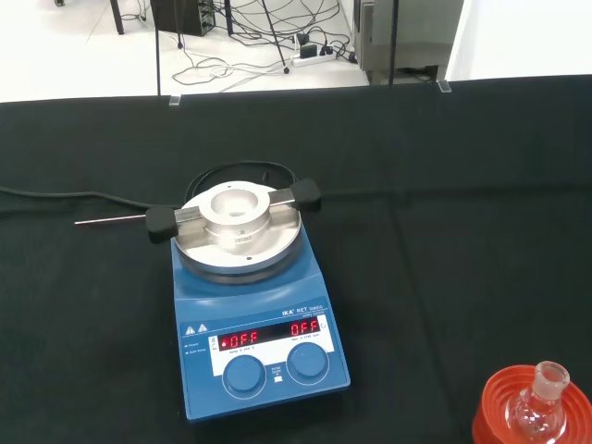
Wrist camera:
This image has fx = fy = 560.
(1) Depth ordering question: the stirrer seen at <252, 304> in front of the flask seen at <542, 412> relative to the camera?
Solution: No.
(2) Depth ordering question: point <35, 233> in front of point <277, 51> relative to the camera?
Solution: Yes.
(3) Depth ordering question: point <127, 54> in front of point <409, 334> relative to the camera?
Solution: No.
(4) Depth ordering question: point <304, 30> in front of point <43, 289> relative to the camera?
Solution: No.
